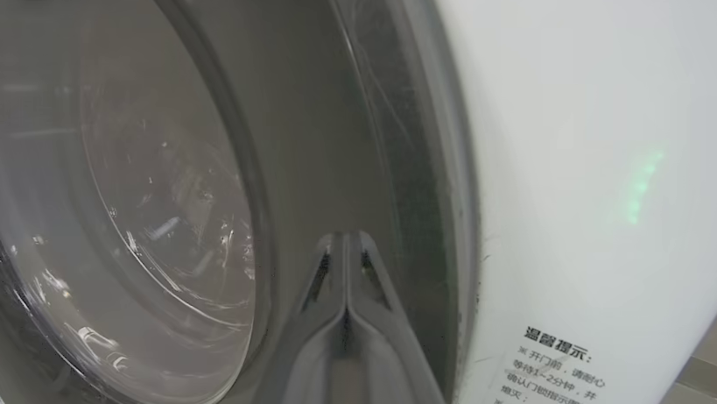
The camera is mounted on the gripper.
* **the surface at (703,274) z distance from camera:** 13.4 cm
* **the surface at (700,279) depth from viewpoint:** 13.5 cm
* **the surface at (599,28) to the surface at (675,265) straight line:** 7.6 cm
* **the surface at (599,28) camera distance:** 12.7 cm
